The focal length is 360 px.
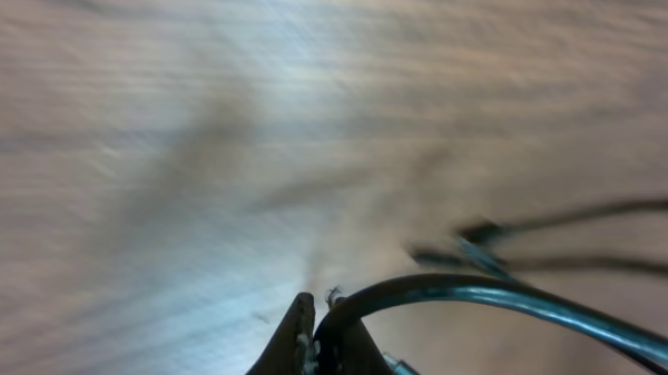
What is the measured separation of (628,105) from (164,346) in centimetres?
37.3

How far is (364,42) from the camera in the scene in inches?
8.37

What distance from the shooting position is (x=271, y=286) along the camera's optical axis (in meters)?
0.235

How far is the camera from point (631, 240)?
312 millimetres

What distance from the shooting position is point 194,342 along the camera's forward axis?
9.07 inches

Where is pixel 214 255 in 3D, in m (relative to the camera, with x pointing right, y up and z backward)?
(-0.073, -0.041, -0.220)

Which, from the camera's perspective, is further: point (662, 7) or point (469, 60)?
point (662, 7)

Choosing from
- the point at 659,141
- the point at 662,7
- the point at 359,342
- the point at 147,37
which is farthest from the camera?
the point at 659,141

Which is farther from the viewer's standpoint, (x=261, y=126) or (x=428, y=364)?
(x=428, y=364)

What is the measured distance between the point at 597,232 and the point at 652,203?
0.059 m

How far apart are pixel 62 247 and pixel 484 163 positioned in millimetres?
267

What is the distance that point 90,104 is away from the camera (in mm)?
184

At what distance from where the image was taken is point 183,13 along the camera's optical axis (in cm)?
18.5

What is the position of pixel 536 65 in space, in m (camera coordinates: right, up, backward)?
(0.138, 0.084, -0.246)

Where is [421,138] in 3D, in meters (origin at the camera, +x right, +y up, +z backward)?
(0.057, 0.032, -0.237)

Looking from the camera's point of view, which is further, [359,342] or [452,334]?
[452,334]

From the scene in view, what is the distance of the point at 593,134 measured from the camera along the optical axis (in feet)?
0.897

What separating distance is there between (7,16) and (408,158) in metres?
0.223

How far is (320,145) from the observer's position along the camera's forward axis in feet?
0.723

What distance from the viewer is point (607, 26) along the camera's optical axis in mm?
253

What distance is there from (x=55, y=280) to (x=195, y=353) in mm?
93

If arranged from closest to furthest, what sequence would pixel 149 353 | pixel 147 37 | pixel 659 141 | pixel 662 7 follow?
pixel 147 37, pixel 149 353, pixel 662 7, pixel 659 141

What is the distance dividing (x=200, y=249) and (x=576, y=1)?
0.294 m
